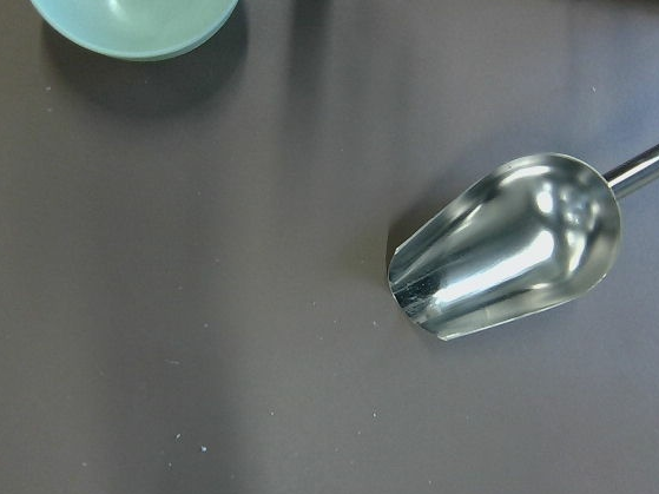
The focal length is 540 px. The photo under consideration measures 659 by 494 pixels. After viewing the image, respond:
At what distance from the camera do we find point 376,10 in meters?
0.38

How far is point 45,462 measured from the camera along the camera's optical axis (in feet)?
1.19

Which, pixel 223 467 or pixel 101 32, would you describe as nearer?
pixel 101 32

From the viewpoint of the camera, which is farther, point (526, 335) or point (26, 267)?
point (526, 335)

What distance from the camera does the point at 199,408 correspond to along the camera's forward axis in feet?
1.21

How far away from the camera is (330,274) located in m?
0.38

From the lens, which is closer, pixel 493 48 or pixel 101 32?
pixel 101 32

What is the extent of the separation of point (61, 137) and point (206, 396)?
7.85 inches

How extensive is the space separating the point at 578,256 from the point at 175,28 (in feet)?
1.00

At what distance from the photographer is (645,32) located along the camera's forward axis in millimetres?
392

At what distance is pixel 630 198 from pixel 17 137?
1.392 ft

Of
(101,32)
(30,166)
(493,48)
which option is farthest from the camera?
(493,48)

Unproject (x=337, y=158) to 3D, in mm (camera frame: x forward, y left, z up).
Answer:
(374, -6, 61)

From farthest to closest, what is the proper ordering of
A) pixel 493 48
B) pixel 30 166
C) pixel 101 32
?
pixel 493 48 → pixel 30 166 → pixel 101 32

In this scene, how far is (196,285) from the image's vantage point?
36.8cm

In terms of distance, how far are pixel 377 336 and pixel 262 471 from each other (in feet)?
0.40

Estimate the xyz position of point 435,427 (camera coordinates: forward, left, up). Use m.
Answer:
(0.384, -0.074, -0.125)

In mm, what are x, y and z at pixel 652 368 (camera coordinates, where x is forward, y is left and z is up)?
(396, -231, -87)

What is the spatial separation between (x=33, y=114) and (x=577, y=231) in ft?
1.21

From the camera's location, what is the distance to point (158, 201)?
36.4cm

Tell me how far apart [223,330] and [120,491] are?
127mm

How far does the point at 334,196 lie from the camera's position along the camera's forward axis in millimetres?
374

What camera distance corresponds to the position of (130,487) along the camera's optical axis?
36.6 cm
